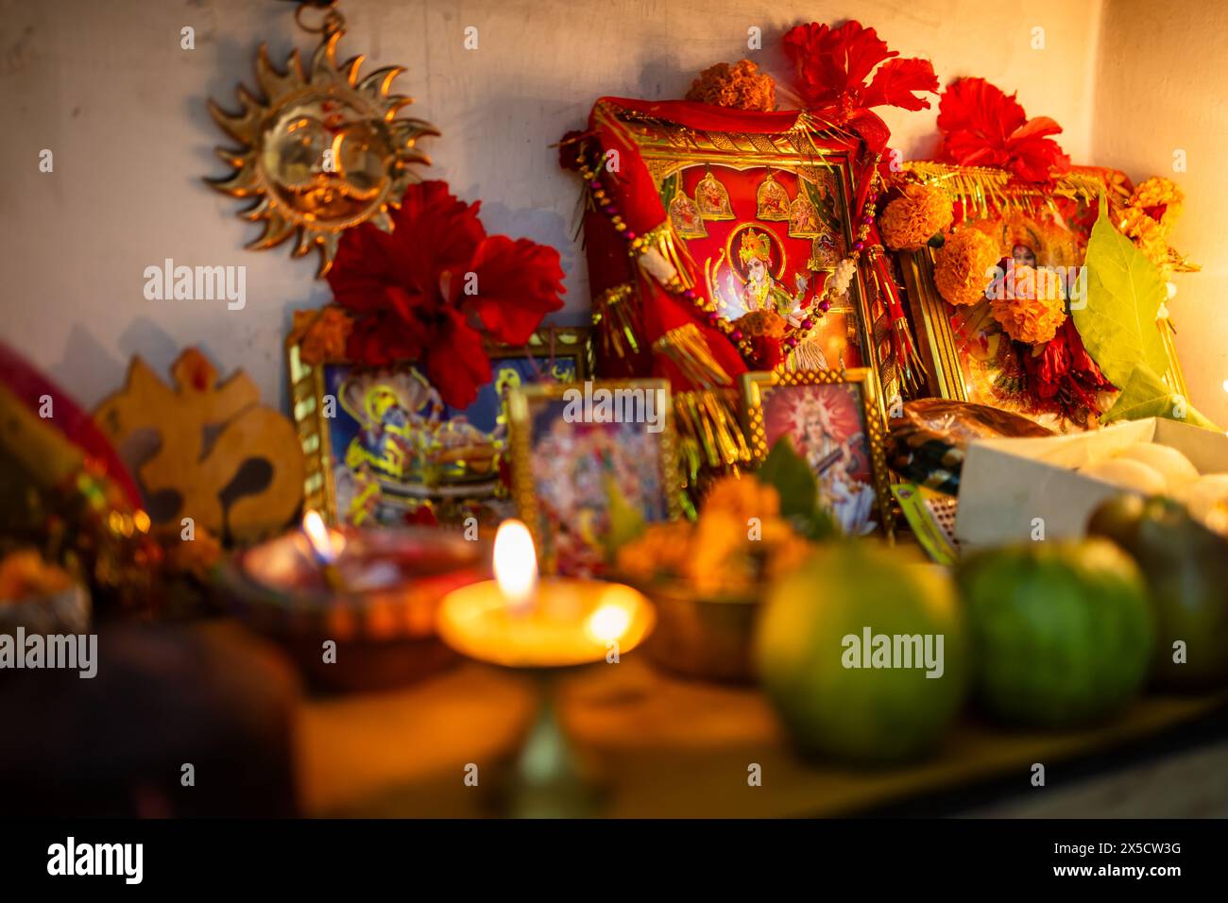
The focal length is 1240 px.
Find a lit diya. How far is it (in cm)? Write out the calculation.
Position in the image: (544, 653)
Opposite edges: (527, 527), (559, 815)
Apparent span = sqrt((559 - 527)^2 + (815 - 527)^2) = 290 px
Real span ≈ 9.6 cm
Distance from the camera = focal length * real span / apparent span = 1240 * 9.6 / 290 = 41.0 cm
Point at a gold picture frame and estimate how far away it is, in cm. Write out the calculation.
Position in the image: (810, 174)
Opposite edges: (608, 100), (903, 367)
Apparent span = sqrt((903 - 608)^2 + (367 - 100)^2) = 398 px
Real span ≈ 27.2 cm
Distance from the camera = focal length * real span / apparent span = 1240 * 27.2 / 398 = 84.7 cm
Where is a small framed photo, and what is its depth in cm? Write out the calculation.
Position in the image: (414, 430)
Opposite edges: (308, 460), (586, 376)
Apparent span = sqrt((586 - 308)^2 + (460 - 376)^2) = 290 px
Real span ≈ 16.4 cm
Distance from the camera = focal length * real span / apparent span = 1240 * 16.4 / 290 = 70.1 cm
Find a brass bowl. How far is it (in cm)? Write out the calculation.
Position in the image: (355, 611)
Opposite edges: (222, 604), (487, 574)
Apparent span = sqrt((487 - 222)^2 + (604 - 574)^2) = 267 px
Real span ≈ 9.8 cm
Distance from the camera = focal length * real span / apparent span = 1240 * 9.8 / 267 = 45.5 cm
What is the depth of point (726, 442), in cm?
71.9
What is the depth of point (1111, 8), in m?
1.105
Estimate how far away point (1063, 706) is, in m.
0.436
